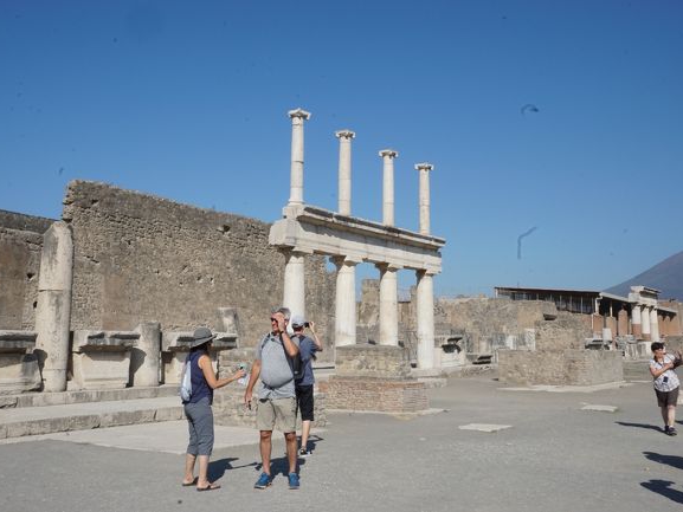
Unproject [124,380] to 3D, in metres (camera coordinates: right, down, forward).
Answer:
(-3.85, 2.21, 12.39)

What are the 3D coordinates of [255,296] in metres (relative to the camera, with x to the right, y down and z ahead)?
(-3.16, 1.47, 25.53)

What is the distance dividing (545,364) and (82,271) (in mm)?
12918

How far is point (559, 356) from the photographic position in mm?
19114

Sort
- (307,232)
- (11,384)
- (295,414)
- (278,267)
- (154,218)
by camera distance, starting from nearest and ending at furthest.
1. (295,414)
2. (11,384)
3. (307,232)
4. (154,218)
5. (278,267)

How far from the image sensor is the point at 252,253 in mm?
25497

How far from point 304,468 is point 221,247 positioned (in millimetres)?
18167

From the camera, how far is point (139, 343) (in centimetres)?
1301

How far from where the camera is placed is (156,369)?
13.1 m

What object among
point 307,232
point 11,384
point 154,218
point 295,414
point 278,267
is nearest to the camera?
point 295,414

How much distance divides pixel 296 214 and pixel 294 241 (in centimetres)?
69

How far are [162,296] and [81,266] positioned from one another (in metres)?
3.21

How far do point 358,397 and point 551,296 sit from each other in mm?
37805

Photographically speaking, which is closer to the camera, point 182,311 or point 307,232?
point 307,232

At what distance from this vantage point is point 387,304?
2180 cm

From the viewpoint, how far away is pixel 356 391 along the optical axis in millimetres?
12183

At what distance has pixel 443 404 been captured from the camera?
13914mm

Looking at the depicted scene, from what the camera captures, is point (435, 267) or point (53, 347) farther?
point (435, 267)

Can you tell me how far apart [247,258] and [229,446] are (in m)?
17.8

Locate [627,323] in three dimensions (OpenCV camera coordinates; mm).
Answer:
(20089, 4732, 49256)

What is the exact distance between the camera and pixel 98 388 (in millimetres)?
11908

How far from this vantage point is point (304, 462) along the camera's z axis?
267 inches

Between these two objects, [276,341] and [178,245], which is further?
[178,245]
